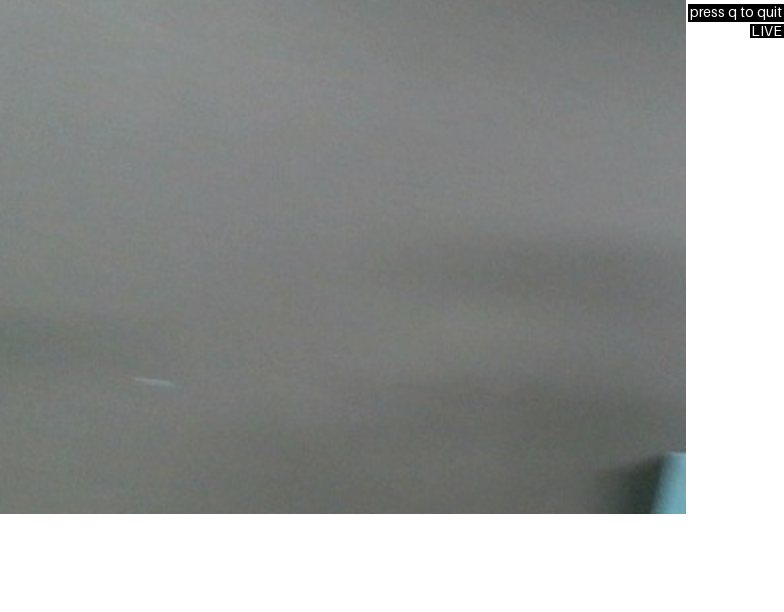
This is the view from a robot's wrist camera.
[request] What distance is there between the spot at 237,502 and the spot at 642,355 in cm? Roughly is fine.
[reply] Straight-line distance, the spot at 237,502 to the spot at 642,355: 25 cm.
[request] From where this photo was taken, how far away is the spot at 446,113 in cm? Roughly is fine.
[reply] The camera sees the spot at 446,113 at a depth of 40 cm.
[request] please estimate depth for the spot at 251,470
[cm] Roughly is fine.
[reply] The spot at 251,470 is at a depth of 45 cm.
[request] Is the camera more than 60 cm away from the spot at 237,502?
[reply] nope
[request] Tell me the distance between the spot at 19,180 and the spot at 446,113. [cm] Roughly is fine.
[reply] In the real scene, the spot at 19,180 and the spot at 446,113 are separated by 22 cm, point to point.
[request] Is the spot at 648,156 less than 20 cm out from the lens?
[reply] nope
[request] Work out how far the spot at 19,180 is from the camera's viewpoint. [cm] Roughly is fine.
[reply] The distance between the camera and the spot at 19,180 comes out to 42 cm.
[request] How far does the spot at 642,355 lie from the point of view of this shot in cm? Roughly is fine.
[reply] The camera is separated from the spot at 642,355 by 43 cm.
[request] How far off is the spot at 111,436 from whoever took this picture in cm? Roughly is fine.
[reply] From the lens, the spot at 111,436 is about 45 cm away.
